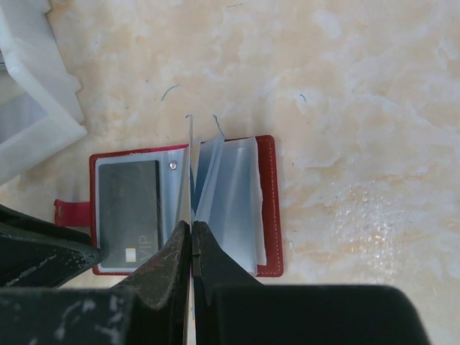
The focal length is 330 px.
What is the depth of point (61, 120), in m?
0.249
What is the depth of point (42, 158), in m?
0.270
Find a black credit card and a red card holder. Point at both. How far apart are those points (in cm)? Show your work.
Black credit card: pixel (128, 199), depth ≈ 26.5 cm
Red card holder: pixel (75, 215), depth ≈ 28.5 cm
Offset in the image plane ≈ 5.4 cm
Depth offset = 28.5 - 26.5 = 2.0 cm
Straight-line distance = √(offset in the image plane² + depth offset²) = √(5.4² + 2.0²) = 5.8 cm
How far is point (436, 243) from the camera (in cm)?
21.2
